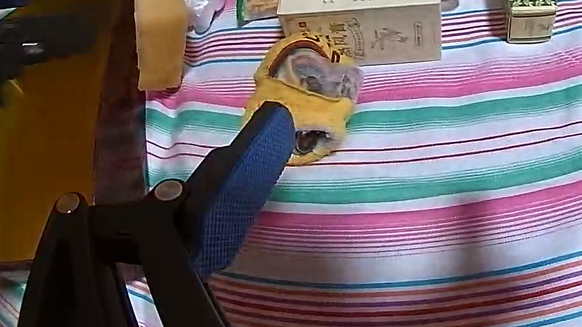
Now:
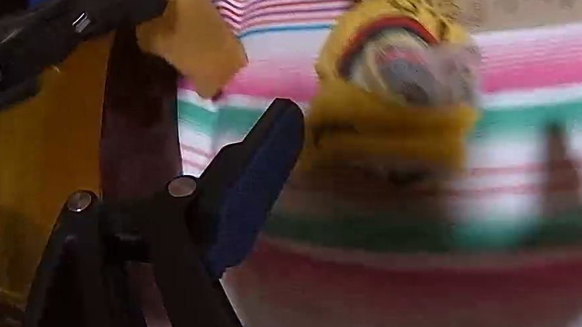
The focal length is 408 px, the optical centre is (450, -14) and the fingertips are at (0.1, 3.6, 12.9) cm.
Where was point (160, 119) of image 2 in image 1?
[130, 124]
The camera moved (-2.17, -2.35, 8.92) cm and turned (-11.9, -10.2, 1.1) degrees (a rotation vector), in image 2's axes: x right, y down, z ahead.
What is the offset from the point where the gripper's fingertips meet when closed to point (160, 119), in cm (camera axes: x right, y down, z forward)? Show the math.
In image 1: (130, 124)
Lens distortion: too large to triangulate
Estimated depth: about 16.3 cm
Right of the camera: about -14.9 cm
Down from the camera: about 6.9 cm
Offset = (right, down, depth) - fingertips = (-14.9, 6.9, 16.3) - (0.1, 3.6, 12.9) = (-15.0, 3.3, 3.4) cm
Is that point where the fingertips would close? no
